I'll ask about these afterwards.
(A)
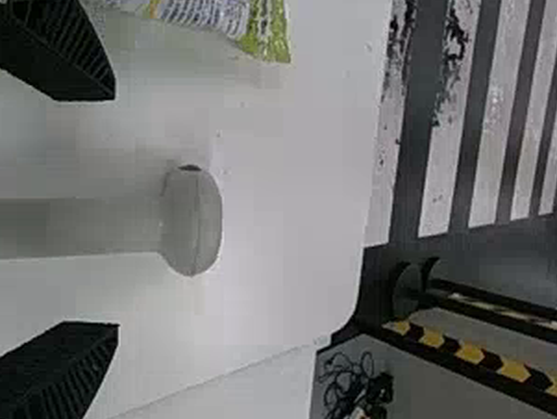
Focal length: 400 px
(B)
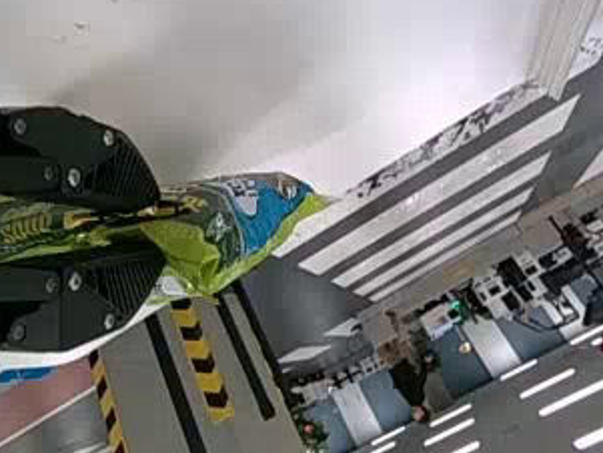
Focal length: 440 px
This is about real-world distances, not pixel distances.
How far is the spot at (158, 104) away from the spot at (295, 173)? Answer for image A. 0.151 m
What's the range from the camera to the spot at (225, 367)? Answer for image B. 2.451 m
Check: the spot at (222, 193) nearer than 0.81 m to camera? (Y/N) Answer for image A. Y
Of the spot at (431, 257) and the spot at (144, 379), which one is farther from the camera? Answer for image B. the spot at (431, 257)
